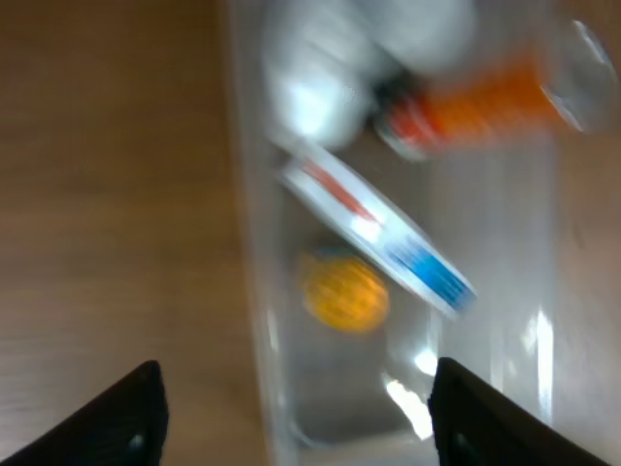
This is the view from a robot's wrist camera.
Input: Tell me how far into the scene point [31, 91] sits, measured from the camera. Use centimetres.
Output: It's about 23.8 cm away.
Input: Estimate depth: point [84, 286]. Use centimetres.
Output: I'd estimate 25.7 cm.
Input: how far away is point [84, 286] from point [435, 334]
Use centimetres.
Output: Close to 23.6 cm.
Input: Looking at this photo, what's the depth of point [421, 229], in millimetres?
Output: It's 285 mm away.
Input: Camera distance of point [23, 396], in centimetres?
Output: 25.9 cm.
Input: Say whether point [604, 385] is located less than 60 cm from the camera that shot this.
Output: Yep.
